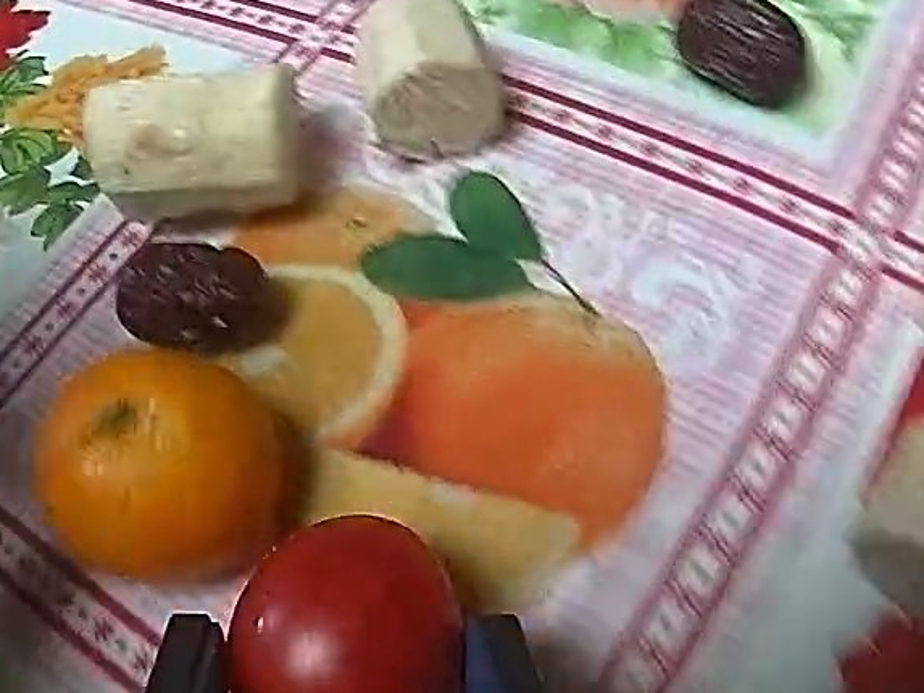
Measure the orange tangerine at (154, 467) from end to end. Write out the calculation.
Physical size ≈ 3.8 cm
Opposite edges: (34, 440), (292, 498)
Size in pixels = √((292 − 34)² + (498 − 440)²) = 264 px
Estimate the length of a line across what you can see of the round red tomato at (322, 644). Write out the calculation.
Physical size ≈ 2.8 cm
Opposite edges: (228, 644), (463, 644)
Size in pixels = 463 − 228 = 235 px
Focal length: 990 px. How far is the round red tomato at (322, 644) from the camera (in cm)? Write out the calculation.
Depth = focal length × physical size ÷ size in pixels = 990 × 2.8 ÷ 235 = 11.8 cm
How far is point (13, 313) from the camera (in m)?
0.188
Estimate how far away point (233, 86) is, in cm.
16.7
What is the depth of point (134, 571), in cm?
13.6
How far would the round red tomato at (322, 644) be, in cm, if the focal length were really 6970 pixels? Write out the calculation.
Depth = focal length × physical size ÷ size in pixels = 6970 × 2.8 ÷ 235 = 83.0 cm
